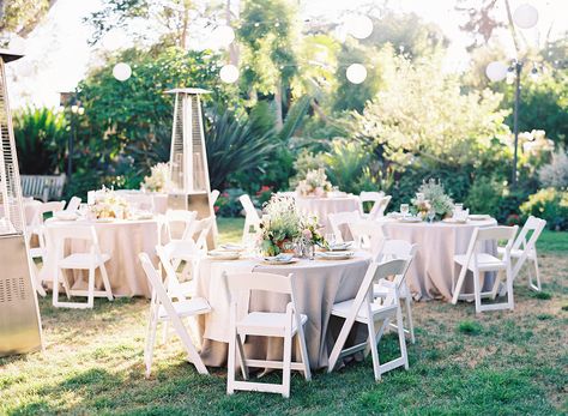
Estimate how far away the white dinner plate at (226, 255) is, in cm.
577.7
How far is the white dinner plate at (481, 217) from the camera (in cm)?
885.2
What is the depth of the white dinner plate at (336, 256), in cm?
564.8
